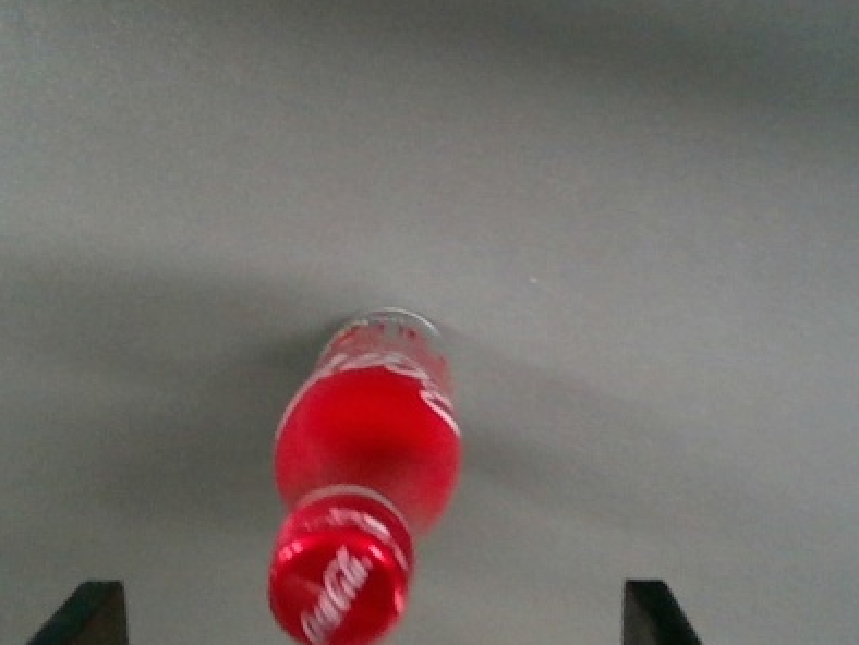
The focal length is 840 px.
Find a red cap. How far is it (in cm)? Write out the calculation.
Location: (343, 556)
Edges: (272, 558), (409, 585)
Span in pixels = sqrt((409 - 272)^2 + (585 - 558)^2) = 140 px
Real span ≈ 2.6 cm
Depth = focal length * real span / span in pixels = 840 * 2.6 / 140 = 15.6 cm
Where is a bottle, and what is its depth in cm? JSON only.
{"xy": [367, 458], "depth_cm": 20.0}
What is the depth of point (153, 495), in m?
0.33
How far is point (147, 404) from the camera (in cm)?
32.8
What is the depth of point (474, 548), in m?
0.34
